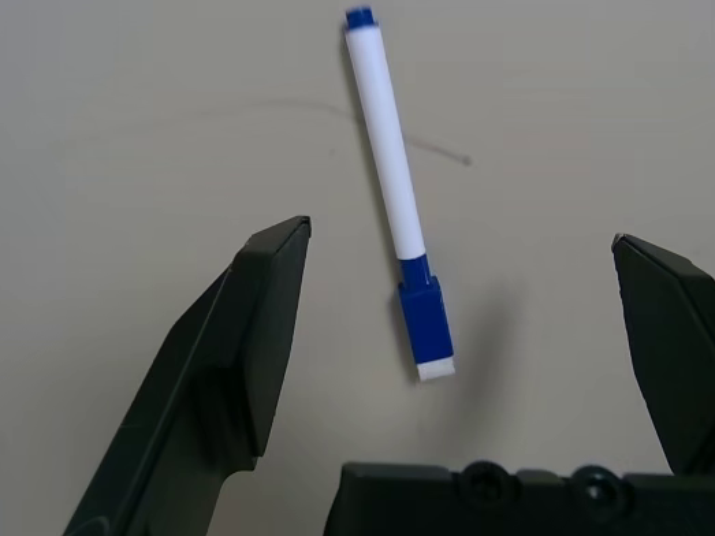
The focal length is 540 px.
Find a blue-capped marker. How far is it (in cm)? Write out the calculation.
Location: (393, 186)
Edges: (358, 9), (438, 378)
Span in pixels = √((438 − 358)² + (378 − 9)²) = 378 px
True span ≈ 12.6 cm
Depth = focal length × true span ÷ span in pixels = 540 × 12.6 ÷ 378 = 18.0 cm
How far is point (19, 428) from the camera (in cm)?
18.4
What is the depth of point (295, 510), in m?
0.206
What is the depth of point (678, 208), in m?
0.192
